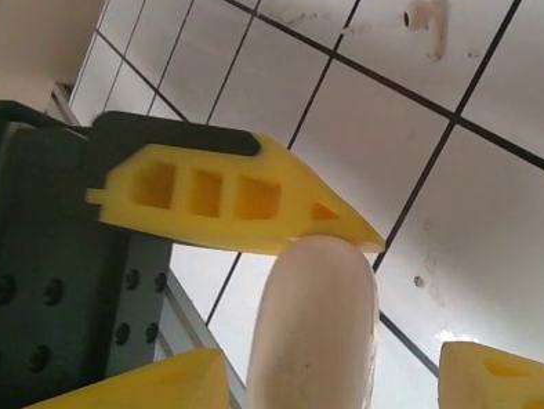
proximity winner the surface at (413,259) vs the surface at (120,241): The surface at (120,241)
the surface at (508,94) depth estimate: 22.6 centimetres
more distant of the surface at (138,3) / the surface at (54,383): The surface at (138,3)
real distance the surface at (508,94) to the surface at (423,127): 4.5 centimetres
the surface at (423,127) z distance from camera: 26.0 centimetres
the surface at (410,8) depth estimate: 27.6 centimetres
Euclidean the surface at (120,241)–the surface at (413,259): 14.3 centimetres
